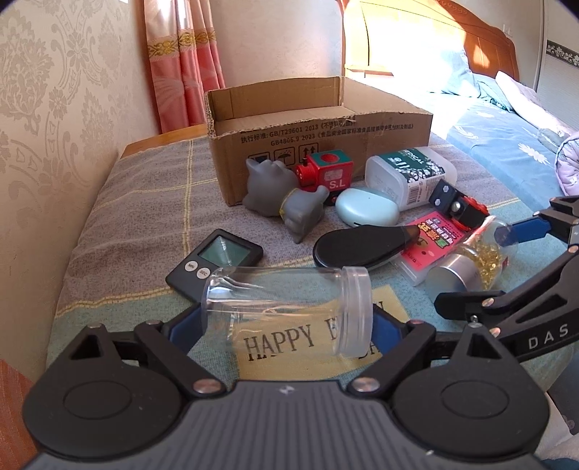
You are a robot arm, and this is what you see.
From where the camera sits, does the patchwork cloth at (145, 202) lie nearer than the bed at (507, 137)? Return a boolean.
True
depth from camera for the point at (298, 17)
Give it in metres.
About 1.043 metres
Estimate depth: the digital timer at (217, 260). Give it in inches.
About 8.1 inches
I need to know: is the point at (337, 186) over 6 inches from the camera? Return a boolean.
True
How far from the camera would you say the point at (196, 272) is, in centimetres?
About 19.8 centimetres
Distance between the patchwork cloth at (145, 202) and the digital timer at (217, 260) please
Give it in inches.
About 5.3 inches
